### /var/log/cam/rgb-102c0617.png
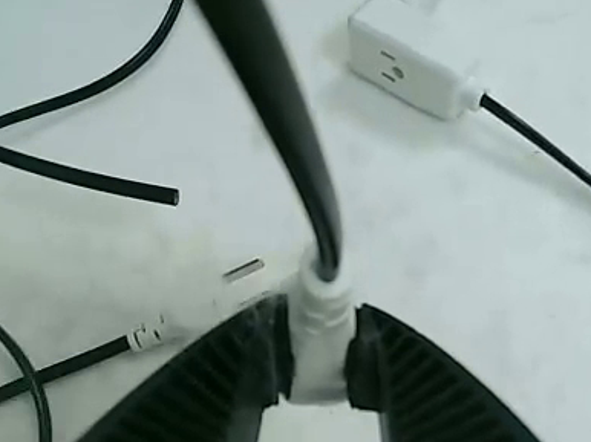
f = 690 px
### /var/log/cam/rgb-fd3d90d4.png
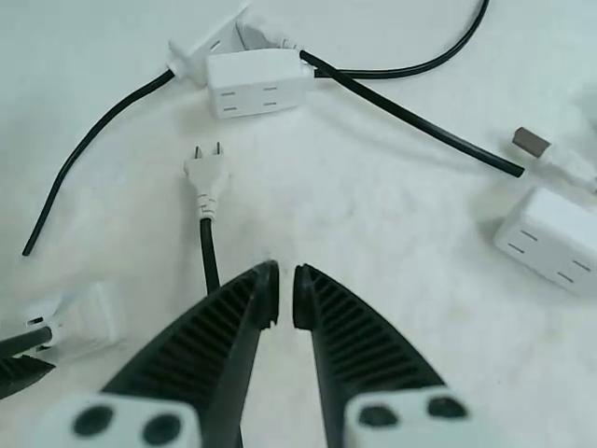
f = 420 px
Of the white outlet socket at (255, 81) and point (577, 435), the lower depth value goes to point (577, 435).
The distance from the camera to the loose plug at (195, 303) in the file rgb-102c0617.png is 245 mm.
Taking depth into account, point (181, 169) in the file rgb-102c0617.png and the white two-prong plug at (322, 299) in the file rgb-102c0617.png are 162 mm apart.
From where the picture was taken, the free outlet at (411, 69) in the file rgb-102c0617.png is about 244 mm away.
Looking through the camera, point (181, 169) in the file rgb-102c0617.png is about 269 mm away.
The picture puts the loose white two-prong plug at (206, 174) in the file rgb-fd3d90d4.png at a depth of 216 mm.
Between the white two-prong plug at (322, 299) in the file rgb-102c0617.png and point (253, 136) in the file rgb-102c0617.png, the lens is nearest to the white two-prong plug at (322, 299) in the file rgb-102c0617.png.
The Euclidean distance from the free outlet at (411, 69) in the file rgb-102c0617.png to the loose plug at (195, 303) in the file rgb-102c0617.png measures 113 mm.
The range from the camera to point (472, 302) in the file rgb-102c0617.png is 226 mm.
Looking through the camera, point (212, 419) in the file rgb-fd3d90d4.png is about 79 mm away.
